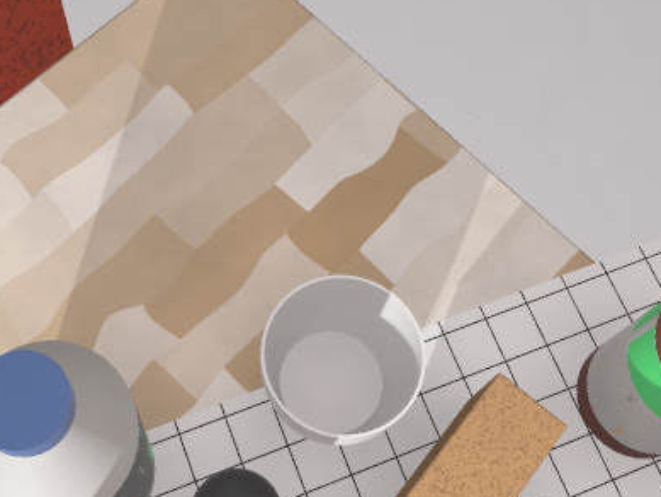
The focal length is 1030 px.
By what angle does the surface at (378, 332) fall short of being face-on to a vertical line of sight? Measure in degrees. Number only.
75
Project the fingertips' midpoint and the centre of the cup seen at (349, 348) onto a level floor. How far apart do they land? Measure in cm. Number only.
9.9
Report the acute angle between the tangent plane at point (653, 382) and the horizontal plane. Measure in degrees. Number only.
90
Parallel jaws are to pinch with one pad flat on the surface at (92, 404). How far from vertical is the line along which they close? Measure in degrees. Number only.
61
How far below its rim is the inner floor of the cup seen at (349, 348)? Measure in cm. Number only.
5.3
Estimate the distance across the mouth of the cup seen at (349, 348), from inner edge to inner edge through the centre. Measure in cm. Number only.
6.6
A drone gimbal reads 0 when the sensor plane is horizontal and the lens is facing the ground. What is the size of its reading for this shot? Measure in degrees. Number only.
20
